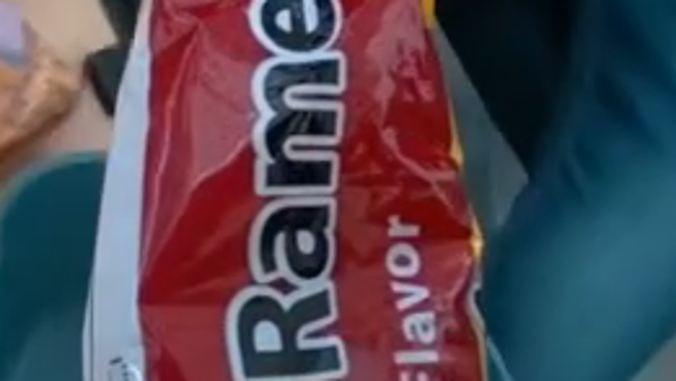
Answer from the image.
<question>How far is point column 66, row 260 from me, looking through this camera? Reply in plain English.</question>
<answer>Maybe 9.5 inches.</answer>
<question>What depth does the camera see the red beef packet @ column 293, row 268 at? Reply in plain English.</question>
<answer>That's 2.3 inches.</answer>
<question>Order point column 133, row 3 and point column 40, row 327 by distance to the camera: which is closest? Reply in plain English.</question>
<answer>The closer one is point column 40, row 327.</answer>
